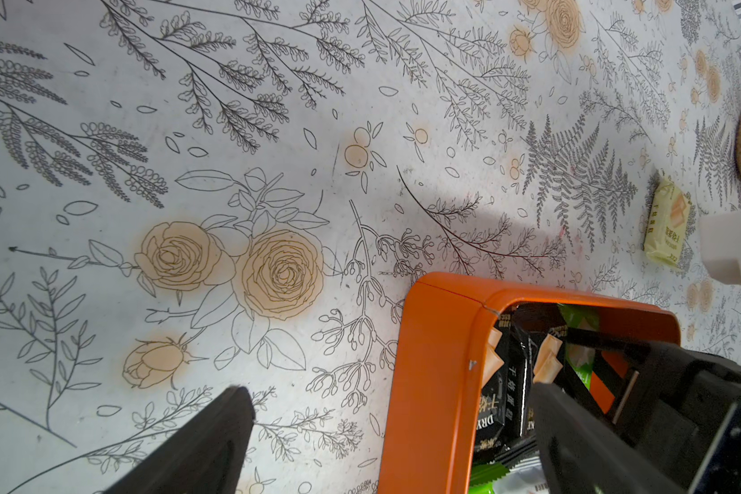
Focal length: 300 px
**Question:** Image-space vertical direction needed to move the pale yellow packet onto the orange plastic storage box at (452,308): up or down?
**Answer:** down

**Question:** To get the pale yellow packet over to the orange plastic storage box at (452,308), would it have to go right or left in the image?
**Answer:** left

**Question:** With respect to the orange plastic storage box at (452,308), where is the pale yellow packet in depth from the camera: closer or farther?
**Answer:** farther

